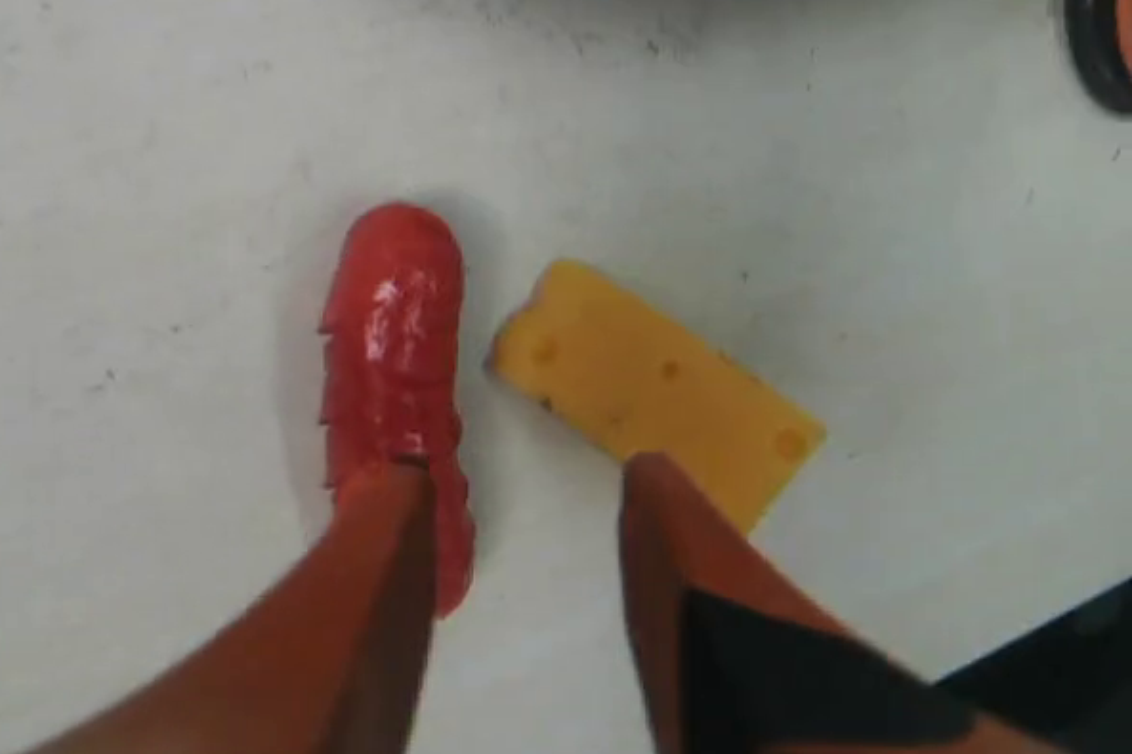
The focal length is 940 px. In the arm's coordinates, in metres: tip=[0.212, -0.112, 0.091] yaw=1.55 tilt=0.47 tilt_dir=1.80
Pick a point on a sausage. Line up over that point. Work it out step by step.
Sausage: pixel (398, 342)
Going straight down, the gripper lands at: (356, 356)
Offset right in the picture ≈ 0.008 m
Offset up in the picture ≈ 0.002 m
Picture right, in the arm's axes = (cos(yaw), sin(yaw)) = (cos(1.55), sin(1.55)) = (0.021, 1.000)
Picture up, in the arm's axes = (-sin(yaw), cos(yaw)) = (-1.000, 0.021)
Move = offset right × picture right + offset up × picture up = 0.008 × (0.021, 1.000) + 0.002 × (-1.000, 0.021) = (-0.002, 0.008) m
Target = tip + move = (0.212, -0.112) + (-0.002, 0.008) = (0.210, -0.104) m
Length of the move = √((-0.002)² + 0.008²) = 0.008 m
Lined up before moving (within 0.02 m)? 0.008 < 0.02, so yes
